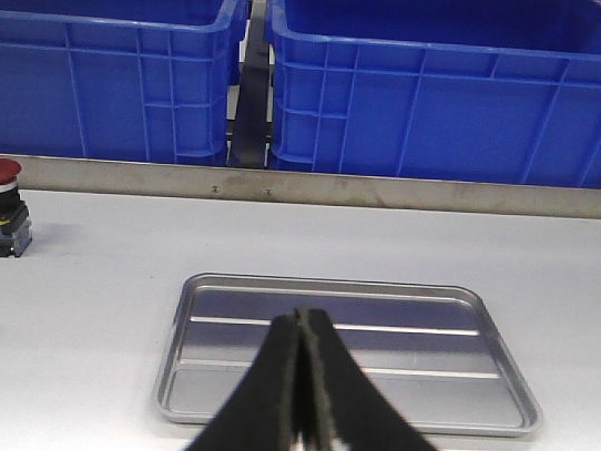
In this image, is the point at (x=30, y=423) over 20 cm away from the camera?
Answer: Yes.
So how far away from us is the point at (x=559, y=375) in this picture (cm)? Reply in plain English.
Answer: The depth is 39.4 cm.
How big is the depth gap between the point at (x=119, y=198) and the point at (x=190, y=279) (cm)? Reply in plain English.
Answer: 12.9 cm behind.
